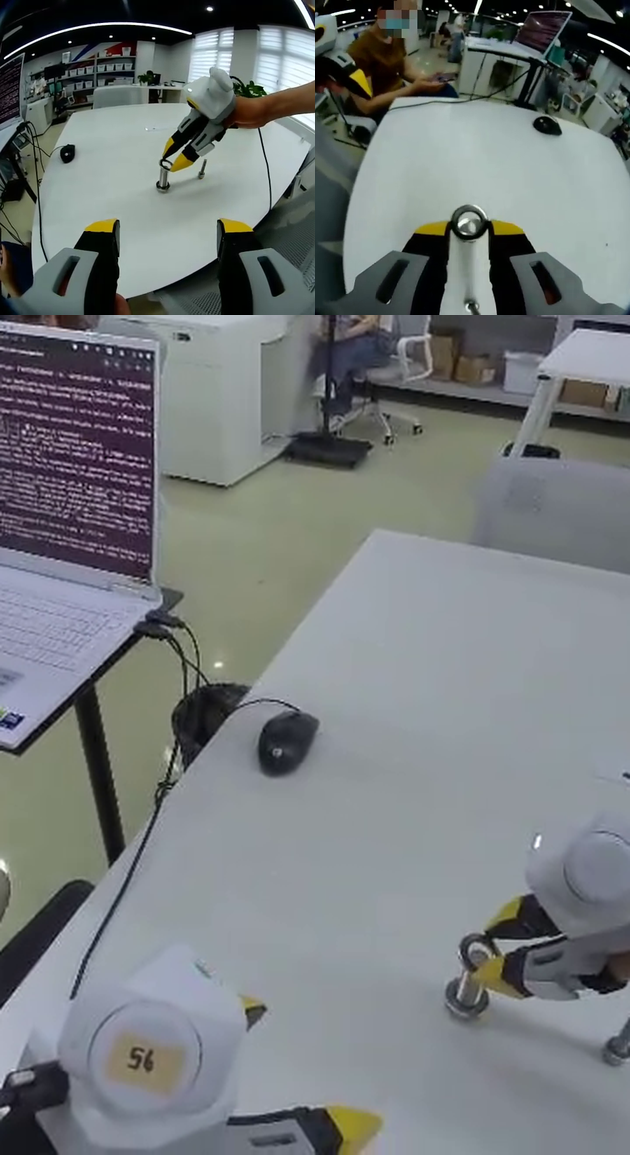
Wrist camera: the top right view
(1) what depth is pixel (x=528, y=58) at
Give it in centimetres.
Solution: 33.5 cm.
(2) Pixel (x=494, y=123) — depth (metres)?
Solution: 0.353 m.
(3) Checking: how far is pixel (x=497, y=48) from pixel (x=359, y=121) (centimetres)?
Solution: 62.3 cm.
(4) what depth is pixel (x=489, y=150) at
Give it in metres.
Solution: 0.294 m.
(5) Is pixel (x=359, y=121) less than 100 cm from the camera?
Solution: Yes.
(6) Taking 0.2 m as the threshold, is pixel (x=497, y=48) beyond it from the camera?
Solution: Yes.
